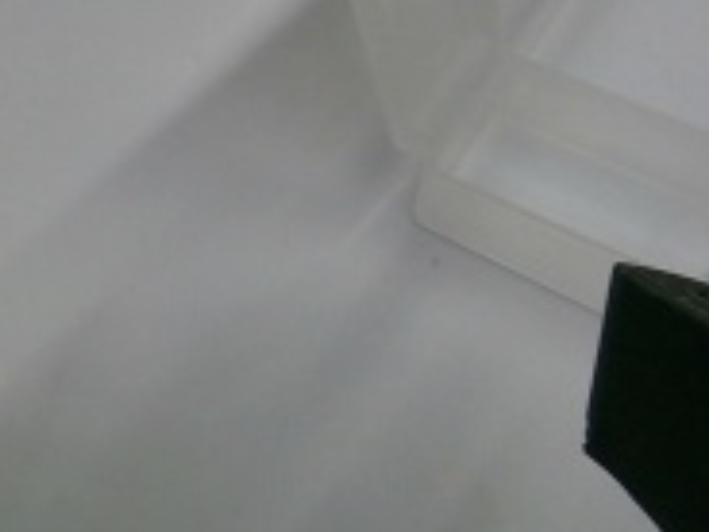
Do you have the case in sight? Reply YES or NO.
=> YES.
